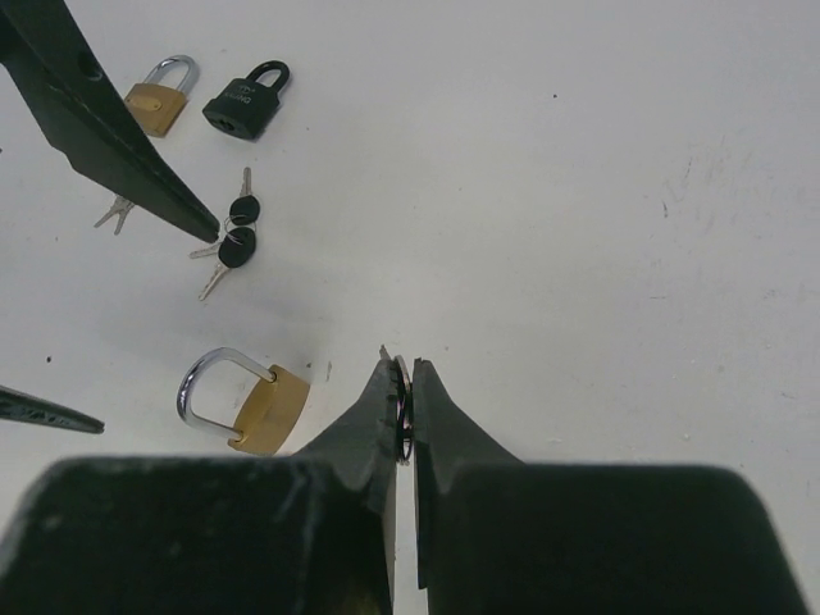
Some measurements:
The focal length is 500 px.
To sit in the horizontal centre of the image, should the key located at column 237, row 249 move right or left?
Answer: right
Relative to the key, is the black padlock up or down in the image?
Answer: up
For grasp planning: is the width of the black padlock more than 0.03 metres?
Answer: yes
